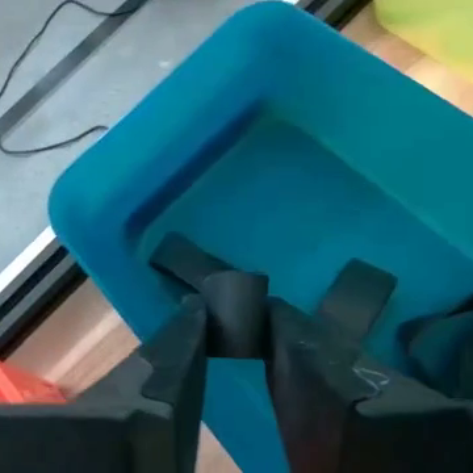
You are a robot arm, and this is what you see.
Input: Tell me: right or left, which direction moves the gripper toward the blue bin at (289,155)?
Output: right
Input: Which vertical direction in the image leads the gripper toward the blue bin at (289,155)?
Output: up
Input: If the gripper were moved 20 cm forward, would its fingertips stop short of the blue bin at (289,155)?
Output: no
